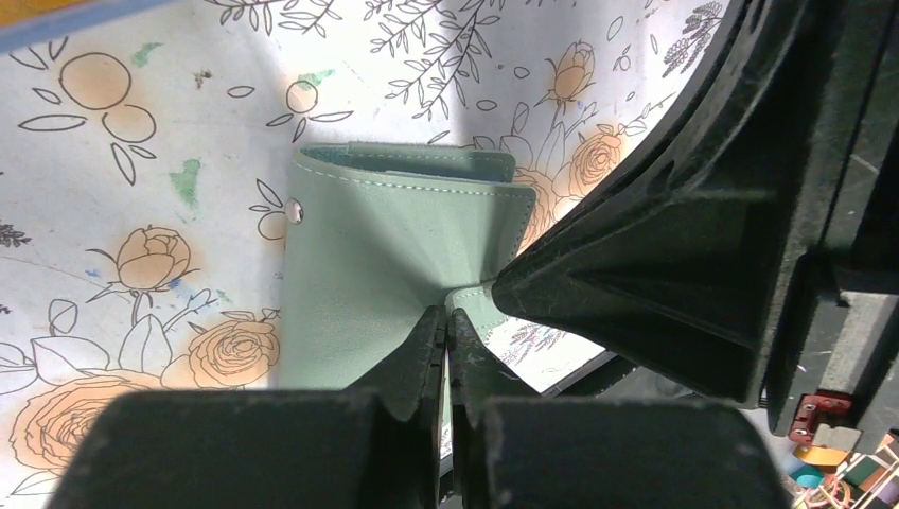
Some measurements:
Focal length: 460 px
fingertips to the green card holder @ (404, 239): 0.032 meters
